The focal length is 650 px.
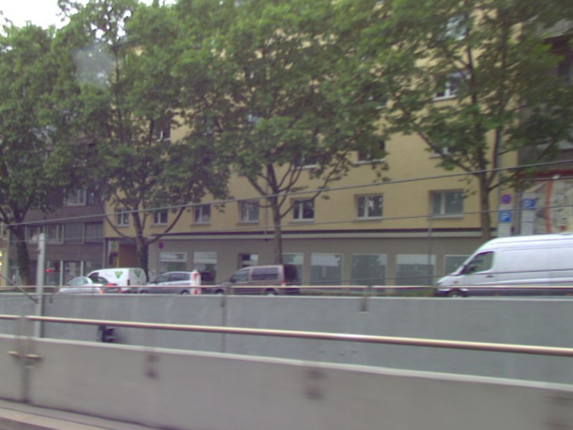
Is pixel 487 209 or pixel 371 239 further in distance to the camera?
pixel 371 239

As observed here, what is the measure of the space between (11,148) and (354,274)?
2140 cm

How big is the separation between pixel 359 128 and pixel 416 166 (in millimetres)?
8782

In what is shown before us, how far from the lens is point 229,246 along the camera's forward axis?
4118 centimetres

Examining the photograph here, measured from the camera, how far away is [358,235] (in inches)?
1423

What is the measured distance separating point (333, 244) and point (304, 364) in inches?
913

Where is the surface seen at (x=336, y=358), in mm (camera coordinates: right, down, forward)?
(1042, 2977, 14205)

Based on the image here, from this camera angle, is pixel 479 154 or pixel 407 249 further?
pixel 407 249

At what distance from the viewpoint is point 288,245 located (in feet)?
128

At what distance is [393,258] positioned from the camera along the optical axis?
117 feet

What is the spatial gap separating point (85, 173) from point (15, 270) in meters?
22.6

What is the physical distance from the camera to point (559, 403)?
1214cm

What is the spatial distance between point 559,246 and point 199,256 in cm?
2459

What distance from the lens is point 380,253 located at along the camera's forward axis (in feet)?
118

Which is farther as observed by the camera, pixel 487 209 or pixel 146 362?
pixel 487 209

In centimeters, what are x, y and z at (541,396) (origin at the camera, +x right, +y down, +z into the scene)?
(432, 309, 1226)

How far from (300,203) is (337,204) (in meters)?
2.51

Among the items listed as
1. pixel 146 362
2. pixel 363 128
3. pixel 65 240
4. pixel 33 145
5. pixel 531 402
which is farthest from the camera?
pixel 65 240

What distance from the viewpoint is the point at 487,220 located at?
33.4 m

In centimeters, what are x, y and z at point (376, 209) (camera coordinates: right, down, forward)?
(466, -23, 3699)

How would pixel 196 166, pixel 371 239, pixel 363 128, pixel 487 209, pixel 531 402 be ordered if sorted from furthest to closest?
pixel 371 239 > pixel 487 209 > pixel 196 166 > pixel 363 128 > pixel 531 402

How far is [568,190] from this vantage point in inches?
1254

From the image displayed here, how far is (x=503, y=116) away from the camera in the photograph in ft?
80.9
